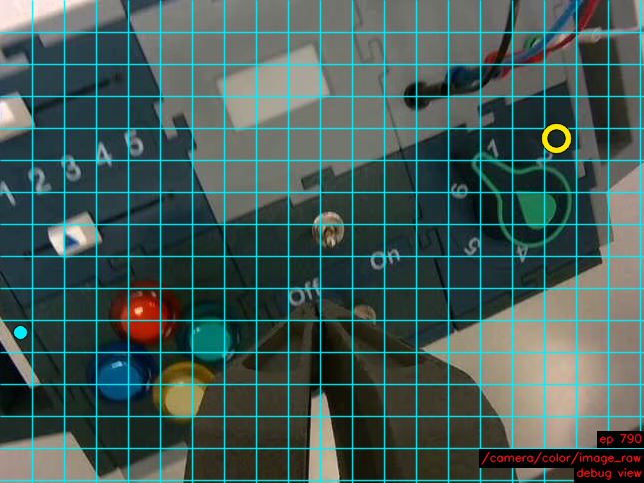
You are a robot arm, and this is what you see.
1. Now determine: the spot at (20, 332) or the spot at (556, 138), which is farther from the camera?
The spot at (556, 138).
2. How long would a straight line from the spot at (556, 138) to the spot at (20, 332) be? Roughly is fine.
0.29 m.
